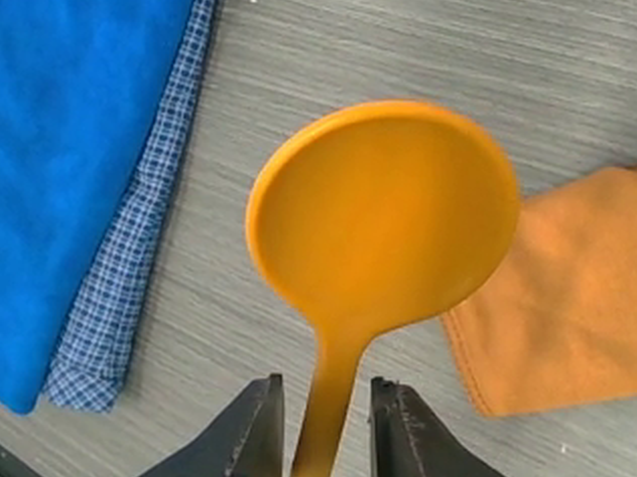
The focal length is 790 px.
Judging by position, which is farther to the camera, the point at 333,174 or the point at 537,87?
the point at 537,87

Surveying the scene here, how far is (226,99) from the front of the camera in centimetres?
42.0

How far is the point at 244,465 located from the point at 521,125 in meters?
0.271

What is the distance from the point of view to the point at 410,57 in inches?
14.40

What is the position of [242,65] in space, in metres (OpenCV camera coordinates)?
(-0.038, -0.088, 0.414)

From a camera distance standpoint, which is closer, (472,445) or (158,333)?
(472,445)

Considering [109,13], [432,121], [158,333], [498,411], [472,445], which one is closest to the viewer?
[432,121]

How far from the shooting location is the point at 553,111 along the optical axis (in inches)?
13.06

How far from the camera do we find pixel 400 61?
14.52 inches

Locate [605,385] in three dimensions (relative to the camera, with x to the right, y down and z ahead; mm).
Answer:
(112, 58, 301)

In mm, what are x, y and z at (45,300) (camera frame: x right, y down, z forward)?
(-149, 35, 434)

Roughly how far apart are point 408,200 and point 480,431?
25.1 centimetres

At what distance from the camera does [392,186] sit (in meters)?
0.120

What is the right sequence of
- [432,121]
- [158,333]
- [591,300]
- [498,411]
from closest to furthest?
[432,121]
[591,300]
[498,411]
[158,333]

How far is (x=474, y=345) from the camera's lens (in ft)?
1.064

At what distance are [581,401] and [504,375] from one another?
0.032m

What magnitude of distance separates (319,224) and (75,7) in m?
0.347

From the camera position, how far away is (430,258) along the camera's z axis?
0.415 feet

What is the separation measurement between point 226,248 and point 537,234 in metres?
0.173

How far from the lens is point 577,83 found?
1.071 ft

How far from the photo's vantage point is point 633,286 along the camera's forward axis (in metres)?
0.294

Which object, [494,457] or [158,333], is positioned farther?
[158,333]

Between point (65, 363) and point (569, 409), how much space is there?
272 millimetres
